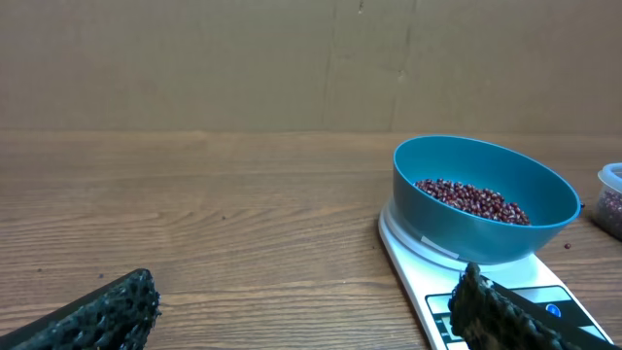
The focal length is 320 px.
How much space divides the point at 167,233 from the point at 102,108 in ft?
1.147

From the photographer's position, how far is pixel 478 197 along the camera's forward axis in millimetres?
365

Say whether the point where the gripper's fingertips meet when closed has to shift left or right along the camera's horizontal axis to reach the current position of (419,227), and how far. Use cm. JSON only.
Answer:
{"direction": "right", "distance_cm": 9.9}

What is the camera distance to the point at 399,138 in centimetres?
63.7

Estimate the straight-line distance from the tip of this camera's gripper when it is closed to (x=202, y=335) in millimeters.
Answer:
206

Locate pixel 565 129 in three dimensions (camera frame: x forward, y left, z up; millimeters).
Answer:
(738, -596, 109)

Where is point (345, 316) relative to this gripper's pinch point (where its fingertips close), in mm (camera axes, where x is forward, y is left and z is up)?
(183, -30, -91)

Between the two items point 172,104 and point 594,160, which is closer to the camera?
point 172,104

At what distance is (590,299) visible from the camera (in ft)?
1.032

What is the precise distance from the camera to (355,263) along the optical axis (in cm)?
33.3

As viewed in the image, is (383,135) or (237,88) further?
(383,135)

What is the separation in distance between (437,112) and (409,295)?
18.84 inches

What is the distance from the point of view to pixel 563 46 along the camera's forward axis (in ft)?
2.078

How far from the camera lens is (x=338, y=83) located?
0.601 metres

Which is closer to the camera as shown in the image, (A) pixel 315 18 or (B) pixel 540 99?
(A) pixel 315 18

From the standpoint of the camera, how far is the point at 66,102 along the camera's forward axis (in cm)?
54.4

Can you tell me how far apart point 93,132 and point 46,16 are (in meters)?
0.186

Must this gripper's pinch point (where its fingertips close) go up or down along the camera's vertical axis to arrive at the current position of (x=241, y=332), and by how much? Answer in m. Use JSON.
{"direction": "down", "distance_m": 0.095}

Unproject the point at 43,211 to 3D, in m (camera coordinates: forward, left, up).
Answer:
(0.368, 0.319, -0.042)

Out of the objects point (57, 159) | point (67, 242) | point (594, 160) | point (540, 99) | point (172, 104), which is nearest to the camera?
point (67, 242)

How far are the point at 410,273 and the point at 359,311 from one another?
0.061m

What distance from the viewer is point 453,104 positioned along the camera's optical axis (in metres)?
0.661

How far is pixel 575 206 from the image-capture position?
0.884ft

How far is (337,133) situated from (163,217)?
0.369 metres

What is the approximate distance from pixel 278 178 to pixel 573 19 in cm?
65.5

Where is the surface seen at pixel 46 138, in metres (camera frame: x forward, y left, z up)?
(0.527, 0.451, 0.063)

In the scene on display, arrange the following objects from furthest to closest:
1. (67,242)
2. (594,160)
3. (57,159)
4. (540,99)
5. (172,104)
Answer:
(540,99) > (594,160) > (172,104) > (57,159) > (67,242)
